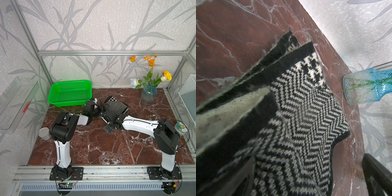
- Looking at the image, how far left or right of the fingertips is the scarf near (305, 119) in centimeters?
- Left 0.5 centimetres
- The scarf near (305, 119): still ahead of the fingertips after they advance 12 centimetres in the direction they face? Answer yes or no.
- No
